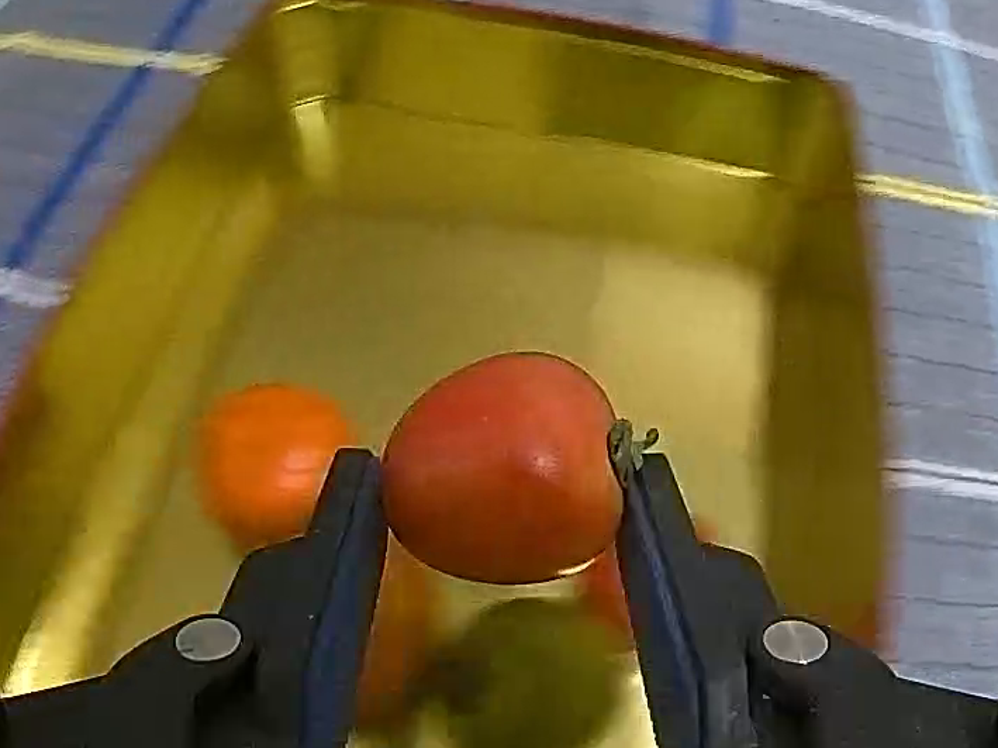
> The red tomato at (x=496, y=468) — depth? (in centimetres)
10.5 cm
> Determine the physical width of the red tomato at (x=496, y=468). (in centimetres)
3.0 cm
